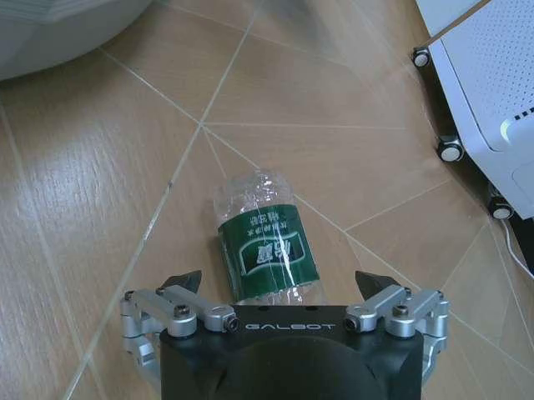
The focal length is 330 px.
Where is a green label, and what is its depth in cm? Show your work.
Position in the image: (265, 249)
Edges: (255, 210), (277, 291)
Size in the image = sqrt((277 - 255)^2 + (291 - 210)^2) = 84 px
Actual size ≈ 5.5 cm
Distance from the camera = focal length * actual size / size in the image = 330 * 5.5 / 84 = 21.6 cm
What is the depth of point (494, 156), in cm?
74.8
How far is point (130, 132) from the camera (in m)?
0.246
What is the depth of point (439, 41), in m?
1.072
